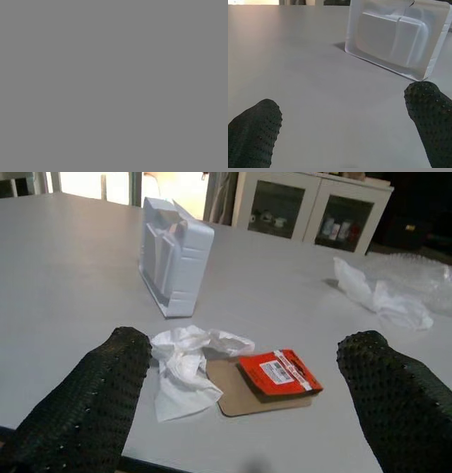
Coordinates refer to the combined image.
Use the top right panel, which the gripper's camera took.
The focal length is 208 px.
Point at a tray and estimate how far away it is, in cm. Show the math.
Pixel: (395, 33)
Edges: (348, 14), (442, 45)
Span in pixels = √((442 - 348)² + (45 - 14)²) = 99 px
Real span ≈ 14.4 cm
Depth = focal length × real span / span in pixels = 208 × 14.4 / 99 = 30.3 cm
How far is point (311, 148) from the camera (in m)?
0.174
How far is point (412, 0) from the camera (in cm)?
26.5
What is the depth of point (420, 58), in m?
0.268
